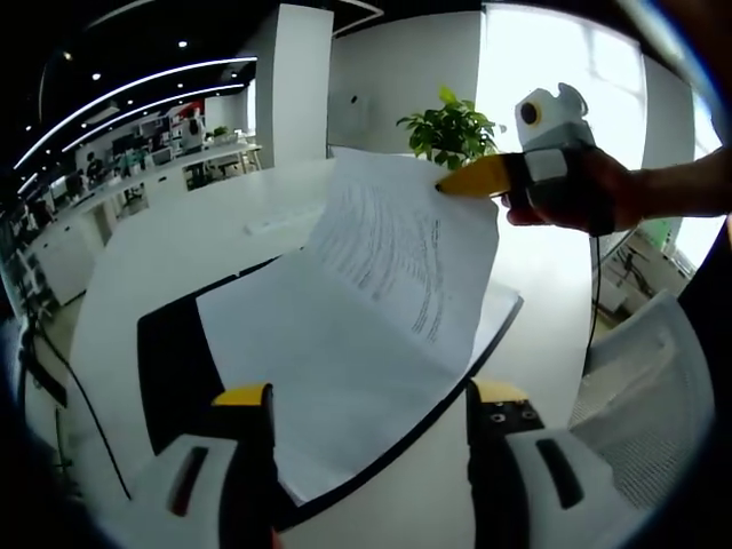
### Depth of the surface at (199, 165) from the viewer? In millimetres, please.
The surface at (199, 165) sits about 3110 millimetres away.

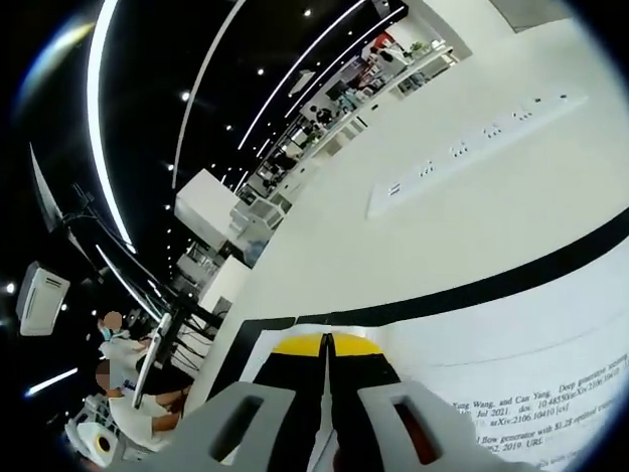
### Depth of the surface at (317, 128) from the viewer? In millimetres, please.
The surface at (317, 128) sits about 4764 millimetres away.

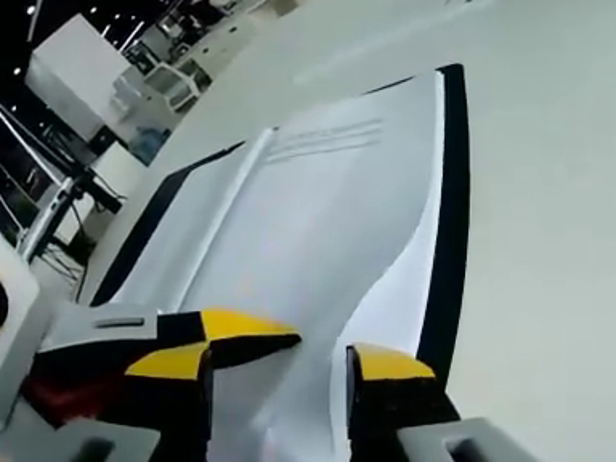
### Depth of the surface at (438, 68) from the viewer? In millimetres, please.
The surface at (438, 68) sits about 247 millimetres away.

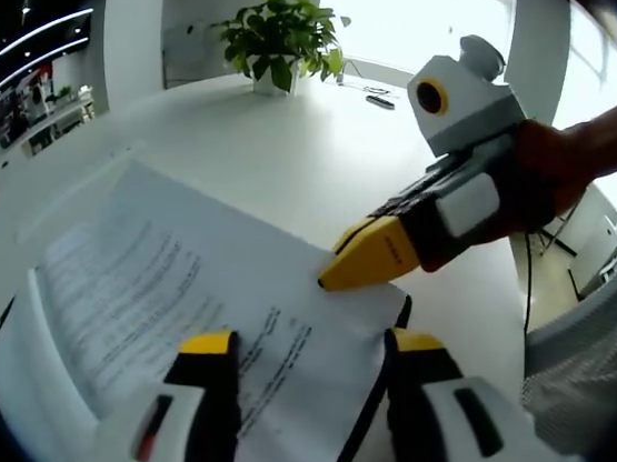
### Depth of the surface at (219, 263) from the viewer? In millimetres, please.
The surface at (219, 263) sits about 155 millimetres away.

